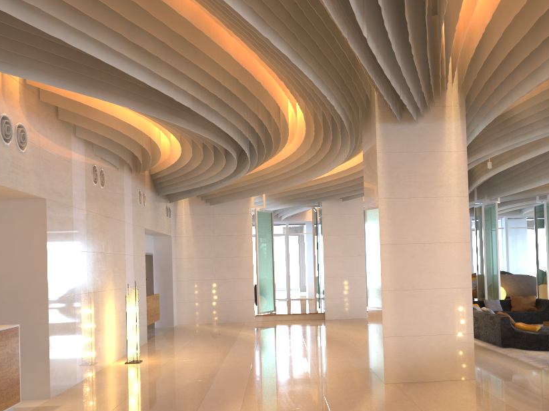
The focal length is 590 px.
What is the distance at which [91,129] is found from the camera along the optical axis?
923 cm

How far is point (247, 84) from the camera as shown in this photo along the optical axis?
7.46 meters

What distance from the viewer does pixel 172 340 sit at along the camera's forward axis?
13.6 m

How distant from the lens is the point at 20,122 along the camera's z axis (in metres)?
7.31

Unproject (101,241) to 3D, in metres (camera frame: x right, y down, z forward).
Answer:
(-2.94, 0.62, 10.31)

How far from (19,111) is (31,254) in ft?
6.03

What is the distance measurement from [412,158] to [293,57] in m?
3.02

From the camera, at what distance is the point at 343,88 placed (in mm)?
7132

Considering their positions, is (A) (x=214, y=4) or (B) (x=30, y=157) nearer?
(A) (x=214, y=4)

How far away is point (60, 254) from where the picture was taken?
8.37 meters

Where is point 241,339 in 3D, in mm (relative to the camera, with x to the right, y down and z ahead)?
(-742, 3036, 13302)

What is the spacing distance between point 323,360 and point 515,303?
694 cm

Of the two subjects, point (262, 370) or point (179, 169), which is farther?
point (179, 169)

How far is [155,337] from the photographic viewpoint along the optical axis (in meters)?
14.4

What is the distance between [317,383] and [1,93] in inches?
205

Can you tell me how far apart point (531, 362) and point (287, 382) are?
3.84m

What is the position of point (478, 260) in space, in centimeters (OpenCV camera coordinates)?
(653, 176, 1844)

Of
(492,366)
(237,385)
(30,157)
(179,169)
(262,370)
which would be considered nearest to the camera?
(30,157)

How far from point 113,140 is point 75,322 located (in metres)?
2.99

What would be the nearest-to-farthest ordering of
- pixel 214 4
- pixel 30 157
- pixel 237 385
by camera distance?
pixel 214 4 → pixel 30 157 → pixel 237 385

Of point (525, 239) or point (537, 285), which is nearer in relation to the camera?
point (537, 285)

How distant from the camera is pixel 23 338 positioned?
7793 mm

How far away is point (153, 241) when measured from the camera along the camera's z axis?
56.4ft
